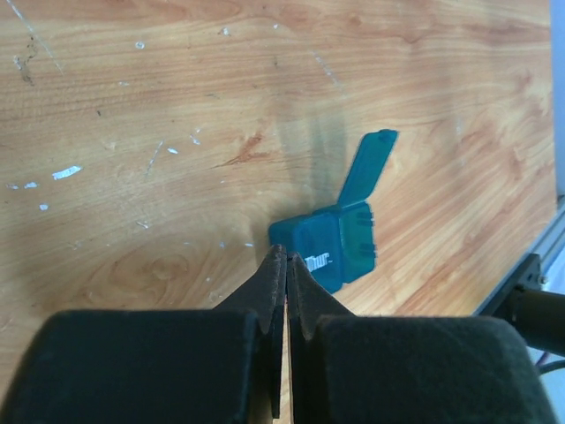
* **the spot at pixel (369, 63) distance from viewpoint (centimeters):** 21.4
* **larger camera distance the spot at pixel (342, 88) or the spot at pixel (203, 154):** spot at pixel (342, 88)
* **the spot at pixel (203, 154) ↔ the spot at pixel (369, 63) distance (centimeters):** 12.9
